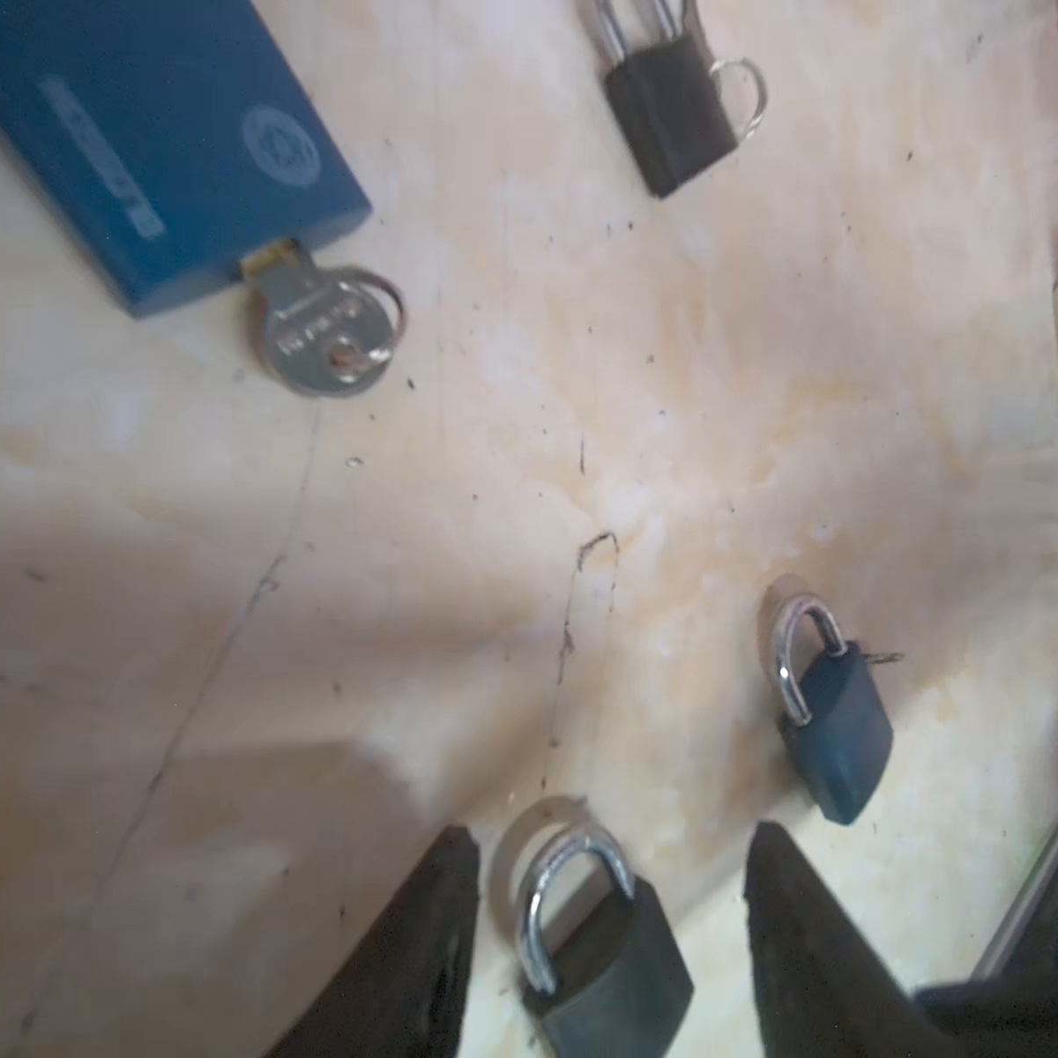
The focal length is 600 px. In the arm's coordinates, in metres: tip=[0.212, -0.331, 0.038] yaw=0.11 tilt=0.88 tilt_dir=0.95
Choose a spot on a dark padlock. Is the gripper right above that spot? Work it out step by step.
Dark padlock: at (607, 994)
Where the gripper would land: (510, 820)
Gap right in the picture ≈ 0.018 m
Gap up in the picture ≈ -0.032 m
Picture right, in the arm's axes = (cos(yaw), sin(yaw)) = (cos(0.11), sin(0.11)) = (0.994, 0.110)
Picture up, in the arm's axes = (-sin(yaw), cos(yaw)) = (-0.110, 0.994)
Move = gap right × picture right + gap up × picture up = 0.018 × (0.994, 0.110) + (-0.032) × (-0.110, 0.994) = (0.021, -0.030) m
Goal = tip + move = (0.212, -0.331) + (0.021, -0.030) = (0.233, -0.361) m
Distance to move = √(0.021² + (-0.030)²) = 0.037 m
Lined up (within 0.02 m)? 0.037 ≥ 0.02, so no
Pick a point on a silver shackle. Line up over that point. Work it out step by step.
Silver shackle: at (577, 839)
Where the gripper would land: (510, 820)
Gap right in the picture ≈ 0.014 m
Gap up in the picture ≈ -0.007 m
Picture right, in the arm's axes = (cos(yaw), sin(yaw)) = (cos(0.11), sin(0.11)) = (0.994, 0.110)
Picture up, in the arm's axes = (-sin(yaw), cos(yaw)) = (-0.110, 0.994)
Move = gap right × picture right + gap up × picture up = 0.014 × (0.994, 0.110) + (-0.007) × (-0.110, 0.994) = (0.015, -0.005) m
Goal = tip + move = (0.212, -0.331) + (0.015, -0.005) = (0.227, -0.336) m
Distance to move = √(0.015² + (-0.005)²) = 0.016 m
Lined up before the move (within 0.02 m)? 0.016 < 0.02, so yes
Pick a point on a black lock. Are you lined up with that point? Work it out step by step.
Black lock: at (660, 82)
Where the gripper would land: (510, 820)
Gap right in the picture ≈ 0.026 m
Gap up in the picture ≈ 0.154 m
Picture right, in the arm's axes = (cos(yaw), sin(yaw)) = (cos(0.11), sin(0.11)) = (0.994, 0.110)
Picture up, in the arm's axes = (-sin(yaw), cos(yaw)) = (-0.110, 0.994)
Move = gap right × picture right + gap up × picture up = 0.026 × (0.994, 0.110) + 0.154 × (-0.110, 0.994) = (0.009, 0.156) m
Goal = tip + move = (0.212, -0.331) + (0.009, 0.156) = (0.221, -0.175) m
Distance to move = √(0.009² + 0.156²) = 0.156 m
Lined up (within 0.02 m)? 0.156 ≥ 0.02, so no
